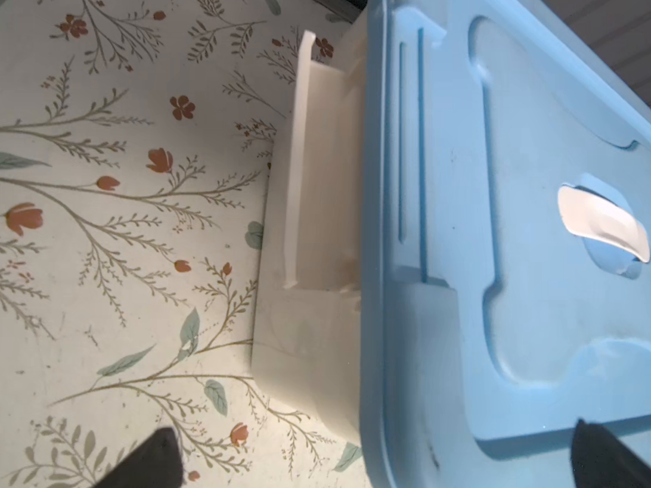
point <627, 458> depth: 7.4 centimetres
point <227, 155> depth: 29.6 centimetres
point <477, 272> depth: 14.5 centimetres
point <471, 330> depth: 13.8 centimetres
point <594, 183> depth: 21.6 centimetres
